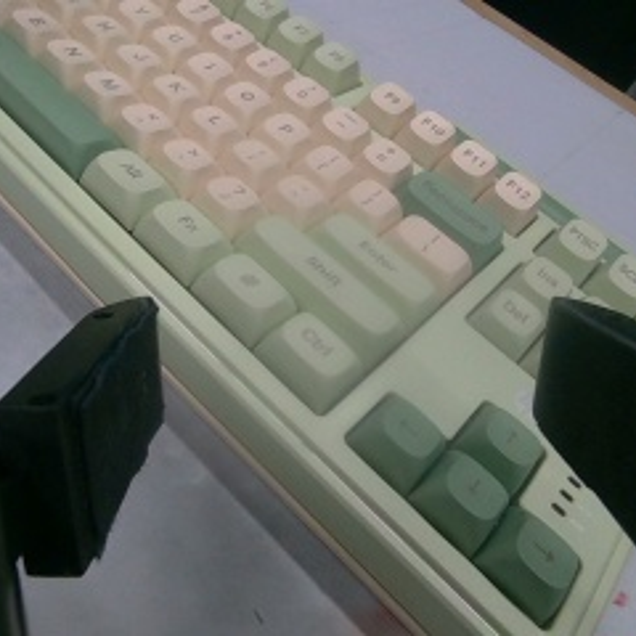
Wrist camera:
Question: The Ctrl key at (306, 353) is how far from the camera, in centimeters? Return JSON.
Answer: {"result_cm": 13.7}

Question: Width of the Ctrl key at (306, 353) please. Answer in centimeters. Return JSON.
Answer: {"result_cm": 2.2}

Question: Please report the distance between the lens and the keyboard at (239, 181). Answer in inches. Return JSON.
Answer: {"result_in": 6.6}

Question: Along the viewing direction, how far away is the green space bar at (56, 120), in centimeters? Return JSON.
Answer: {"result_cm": 16.2}

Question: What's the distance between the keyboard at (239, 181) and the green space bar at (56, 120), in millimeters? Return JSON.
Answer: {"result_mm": 54}

